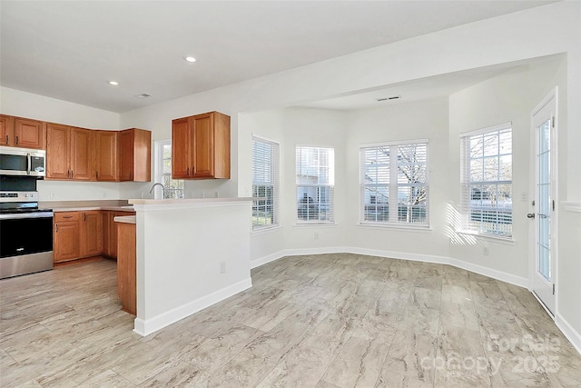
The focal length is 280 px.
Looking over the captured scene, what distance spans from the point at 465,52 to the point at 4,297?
5.61m

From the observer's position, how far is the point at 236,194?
13.5 feet

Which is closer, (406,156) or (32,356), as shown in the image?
(32,356)

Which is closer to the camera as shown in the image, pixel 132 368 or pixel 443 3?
pixel 132 368

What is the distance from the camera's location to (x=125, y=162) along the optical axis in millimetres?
5246

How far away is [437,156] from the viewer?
4891mm

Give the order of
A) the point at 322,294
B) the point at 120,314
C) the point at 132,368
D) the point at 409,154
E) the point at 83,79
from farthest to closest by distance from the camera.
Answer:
the point at 409,154 → the point at 83,79 → the point at 322,294 → the point at 120,314 → the point at 132,368

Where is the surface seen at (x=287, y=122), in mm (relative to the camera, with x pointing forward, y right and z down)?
(5387, -60, -1365)

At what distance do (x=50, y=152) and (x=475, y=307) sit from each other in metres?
6.46

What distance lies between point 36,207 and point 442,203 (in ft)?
21.9

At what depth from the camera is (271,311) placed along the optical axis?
293 cm

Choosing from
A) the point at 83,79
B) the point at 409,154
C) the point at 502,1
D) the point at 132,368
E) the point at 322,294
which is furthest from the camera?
the point at 409,154

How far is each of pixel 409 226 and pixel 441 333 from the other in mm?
2837

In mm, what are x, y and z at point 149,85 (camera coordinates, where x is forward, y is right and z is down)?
(4258, -2123, -1625)

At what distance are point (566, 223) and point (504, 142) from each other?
6.42ft

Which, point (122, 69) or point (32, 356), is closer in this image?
point (32, 356)

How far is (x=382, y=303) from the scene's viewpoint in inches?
122

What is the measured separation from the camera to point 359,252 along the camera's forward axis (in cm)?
554

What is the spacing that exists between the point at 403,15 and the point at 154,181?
4.71 m

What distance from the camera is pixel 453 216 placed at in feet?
15.3

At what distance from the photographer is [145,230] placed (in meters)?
2.48

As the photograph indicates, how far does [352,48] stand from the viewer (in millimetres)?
3148

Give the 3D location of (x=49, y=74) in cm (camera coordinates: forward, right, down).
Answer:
(385, -328, -163)
